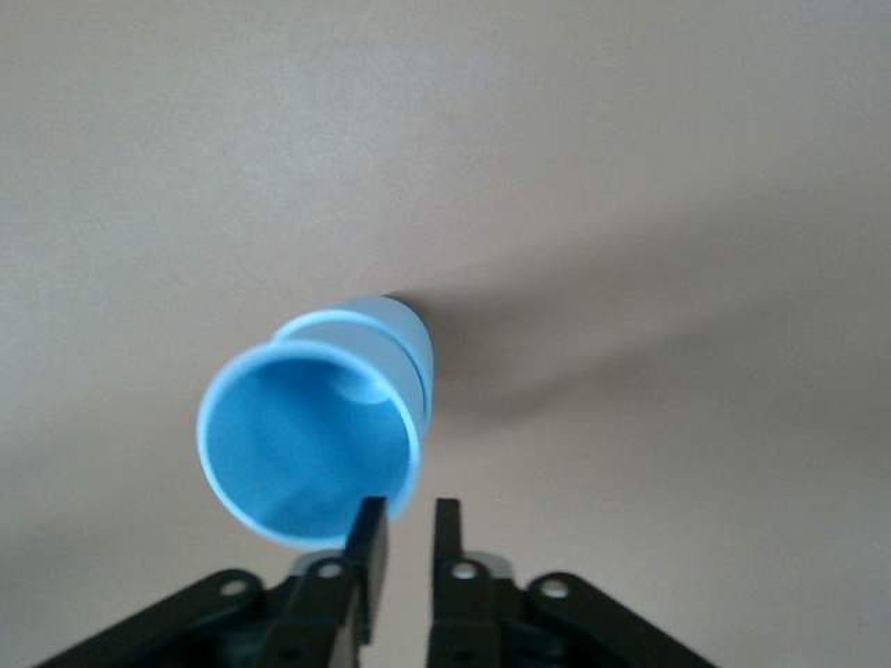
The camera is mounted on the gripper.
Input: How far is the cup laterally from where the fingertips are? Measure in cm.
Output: 5.4cm left.
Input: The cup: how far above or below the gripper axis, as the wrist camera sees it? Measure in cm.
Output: 0.7cm up.
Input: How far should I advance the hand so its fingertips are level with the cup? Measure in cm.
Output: Around 10.1cm.
